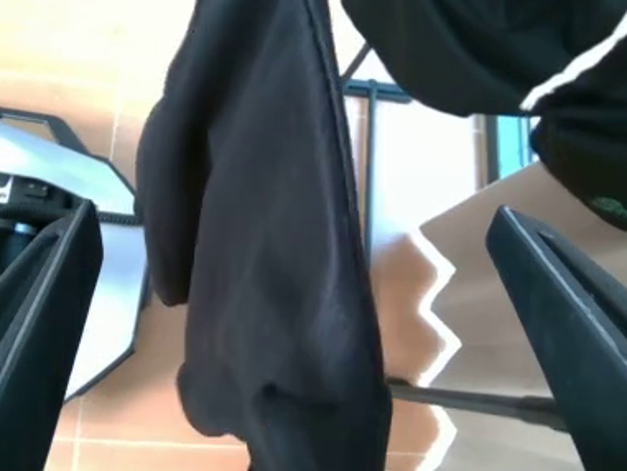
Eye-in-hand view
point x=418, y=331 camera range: 129cm
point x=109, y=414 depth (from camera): 109cm
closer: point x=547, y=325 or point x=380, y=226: Point x=547, y=325
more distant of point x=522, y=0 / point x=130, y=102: Point x=130, y=102
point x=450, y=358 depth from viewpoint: 131cm
